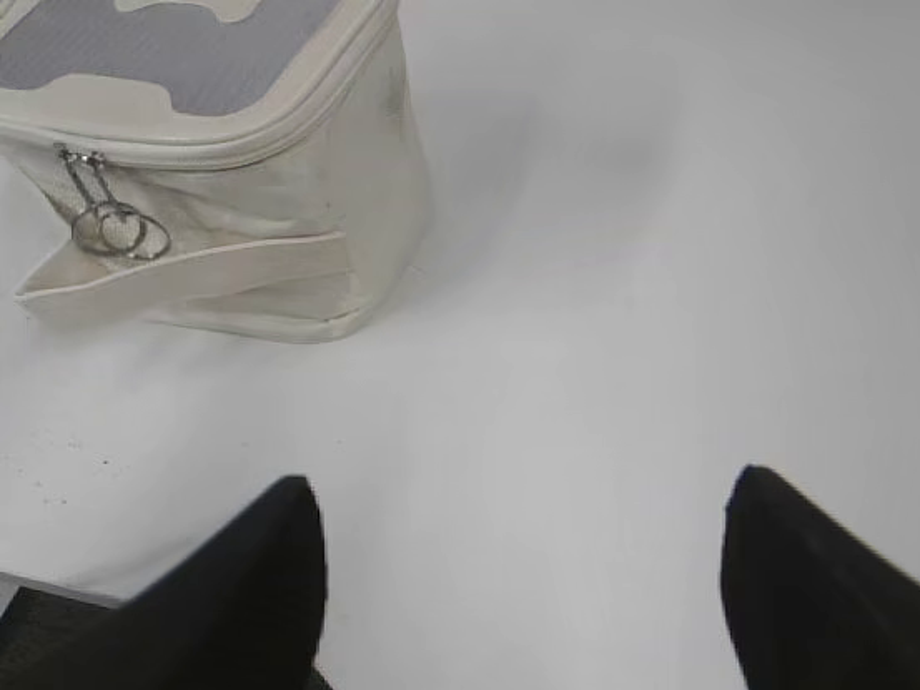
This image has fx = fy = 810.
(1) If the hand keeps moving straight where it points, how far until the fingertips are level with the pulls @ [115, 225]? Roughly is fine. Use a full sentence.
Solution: The forward distance from the fingertips along the tool axis to the pulls @ [115, 225] is 0.25 m.
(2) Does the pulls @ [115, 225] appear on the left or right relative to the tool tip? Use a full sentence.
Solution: Horizontally, the pulls @ [115, 225] are offset from the gripper to the left.
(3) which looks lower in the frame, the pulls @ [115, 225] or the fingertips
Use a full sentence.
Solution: The fingertips are lower in the frame.
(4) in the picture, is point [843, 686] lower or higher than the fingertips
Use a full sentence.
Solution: In the picture, point [843, 686] appears lower than the fingertips.
